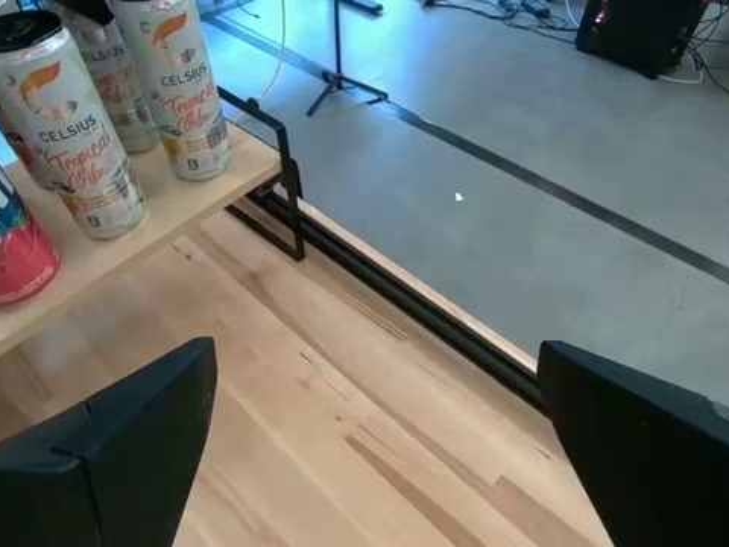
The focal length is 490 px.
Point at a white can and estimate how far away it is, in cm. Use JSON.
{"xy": [25, 50], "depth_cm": 28.1}
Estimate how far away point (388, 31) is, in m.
2.830
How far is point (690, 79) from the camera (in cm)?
237.4
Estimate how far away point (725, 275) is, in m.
1.614
